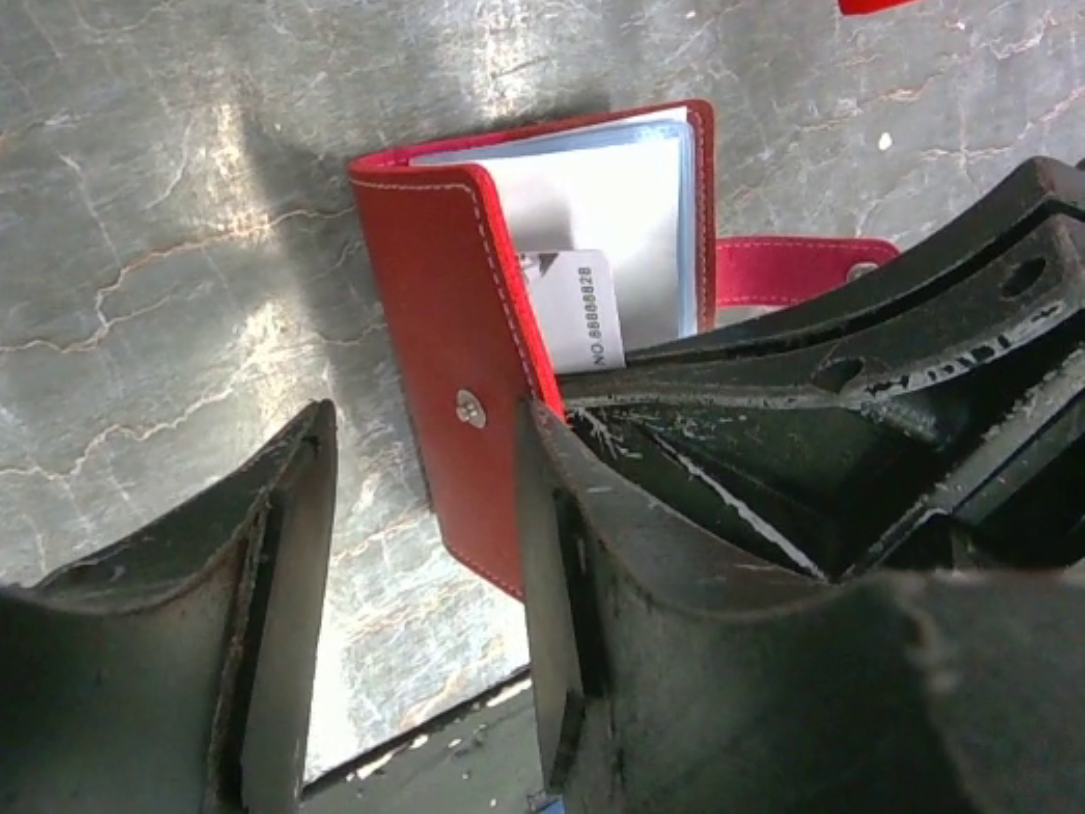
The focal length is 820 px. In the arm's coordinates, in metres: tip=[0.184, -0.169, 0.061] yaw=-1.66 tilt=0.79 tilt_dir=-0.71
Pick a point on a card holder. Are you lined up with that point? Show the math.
Card holder: at (469, 347)
Spot straight below the gripper: (308, 352)
Error right in the picture: about 0.020 m
Error up in the picture: about 0.009 m
Picture right, in the arm's axes = (cos(yaw), sin(yaw)) = (cos(-1.66), sin(-1.66)) = (-0.089, -0.996)
Picture up, in the arm's axes = (-sin(yaw), cos(yaw)) = (0.996, -0.089)
Move = error right * picture right + error up * picture up = 0.020 * (-0.089, -0.996) + 0.009 * (0.996, -0.089) = (0.007, -0.021) m
Target = tip + move = (0.184, -0.169) + (0.007, -0.021) = (0.191, -0.190) m
Length of the move = sqrt(0.007^2 + (-0.021)^2) = 0.022 m
Lined up (within 0.02 m)? 0.022 >= 0.02, so no
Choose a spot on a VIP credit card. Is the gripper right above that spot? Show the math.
VIP credit card: at (571, 285)
Spot straight below the gripper: (308, 352)
Error right in the picture: about 0.044 m
Error up in the picture: about 0.019 m
Picture right, in the arm's axes = (cos(yaw), sin(yaw)) = (cos(-1.66), sin(-1.66)) = (-0.089, -0.996)
Picture up, in the arm's axes = (-sin(yaw), cos(yaw)) = (0.996, -0.089)
Move = error right * picture right + error up * picture up = 0.044 * (-0.089, -0.996) + 0.019 * (0.996, -0.089) = (0.015, -0.046) m
Target = tip + move = (0.184, -0.169) + (0.015, -0.046) = (0.199, -0.215) m
Length of the move = sqrt(0.015^2 + (-0.046)^2) = 0.048 m
Lined up (within 0.02 m)? 0.048 >= 0.02, so no
